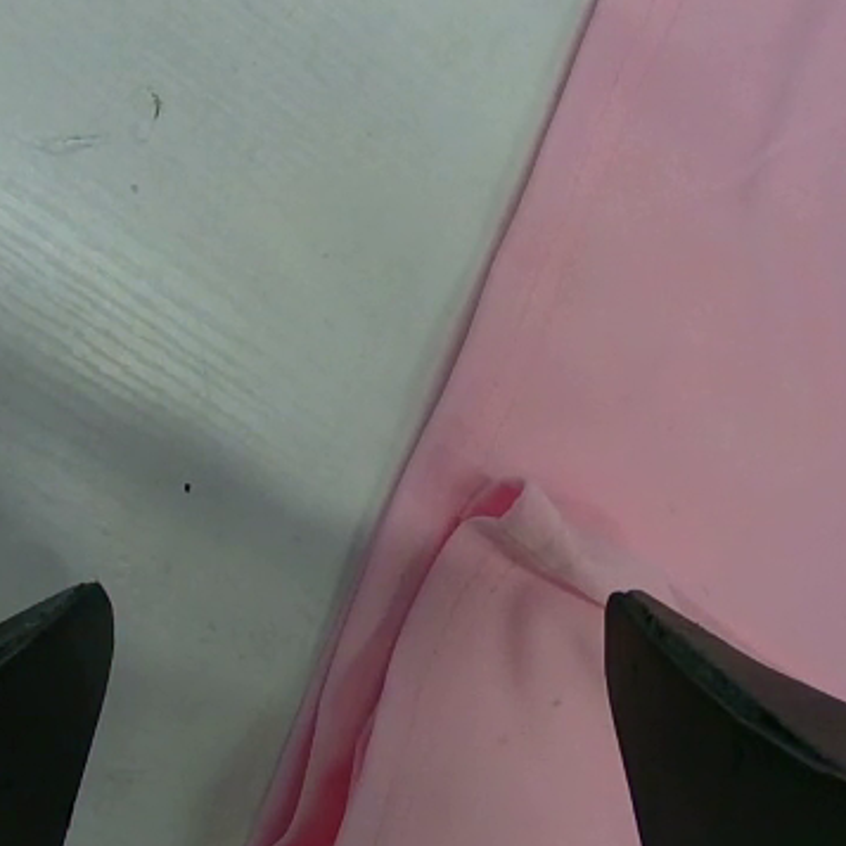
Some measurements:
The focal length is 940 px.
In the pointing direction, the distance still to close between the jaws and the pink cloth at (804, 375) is 9.4 cm.
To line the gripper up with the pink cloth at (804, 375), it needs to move 10.9 cm right.
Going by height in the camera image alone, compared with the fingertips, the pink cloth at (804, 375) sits higher.
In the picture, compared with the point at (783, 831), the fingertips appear higher.
